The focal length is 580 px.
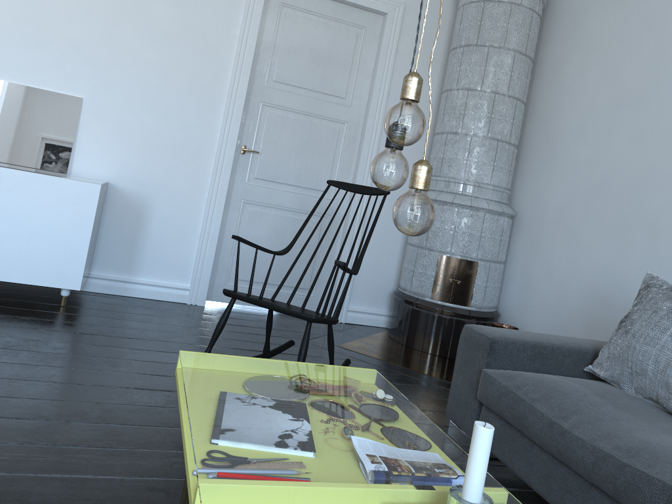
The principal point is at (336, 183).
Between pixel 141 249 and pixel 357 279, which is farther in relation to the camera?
pixel 357 279

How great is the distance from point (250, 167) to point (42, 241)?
57.4 inches

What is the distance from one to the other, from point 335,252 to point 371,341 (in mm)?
764

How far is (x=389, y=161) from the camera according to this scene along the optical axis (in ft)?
3.50

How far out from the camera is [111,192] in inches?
151

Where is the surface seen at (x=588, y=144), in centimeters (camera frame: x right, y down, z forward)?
(158, -24, 360)

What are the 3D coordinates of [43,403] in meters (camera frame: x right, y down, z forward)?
(-1.03, 0.77, 2.03)

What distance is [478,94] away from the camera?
398 cm

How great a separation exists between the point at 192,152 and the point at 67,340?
158 cm

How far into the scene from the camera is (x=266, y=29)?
417cm

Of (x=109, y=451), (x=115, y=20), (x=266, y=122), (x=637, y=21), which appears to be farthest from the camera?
(x=266, y=122)

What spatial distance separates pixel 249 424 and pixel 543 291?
666 cm

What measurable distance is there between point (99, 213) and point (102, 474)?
165 inches

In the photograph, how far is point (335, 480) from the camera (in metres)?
9.36

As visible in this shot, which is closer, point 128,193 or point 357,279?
point 128,193

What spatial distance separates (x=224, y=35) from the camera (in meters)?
4.03

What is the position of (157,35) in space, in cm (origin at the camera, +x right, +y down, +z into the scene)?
(-120, -100, 389)

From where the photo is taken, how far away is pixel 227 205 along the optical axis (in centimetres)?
412

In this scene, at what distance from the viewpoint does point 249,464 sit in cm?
900

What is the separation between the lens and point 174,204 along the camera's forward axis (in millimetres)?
3954

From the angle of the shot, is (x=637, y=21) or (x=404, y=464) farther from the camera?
(x=404, y=464)

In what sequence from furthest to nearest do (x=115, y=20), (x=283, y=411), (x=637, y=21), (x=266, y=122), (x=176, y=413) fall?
(x=283, y=411)
(x=266, y=122)
(x=115, y=20)
(x=637, y=21)
(x=176, y=413)

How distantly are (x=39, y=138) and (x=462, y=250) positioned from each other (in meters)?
2.84
